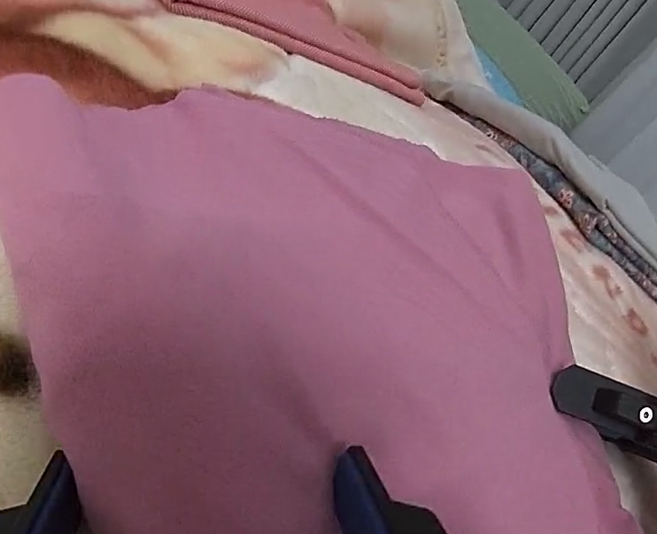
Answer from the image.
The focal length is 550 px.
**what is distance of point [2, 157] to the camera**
0.126 m.

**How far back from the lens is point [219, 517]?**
Looks like 0.101 m.

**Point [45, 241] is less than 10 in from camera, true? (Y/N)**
Y

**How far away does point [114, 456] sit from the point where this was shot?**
Depth: 0.099 m.

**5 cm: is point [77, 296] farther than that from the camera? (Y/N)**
Y

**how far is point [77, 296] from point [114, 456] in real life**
That's roughly 0.038 m.

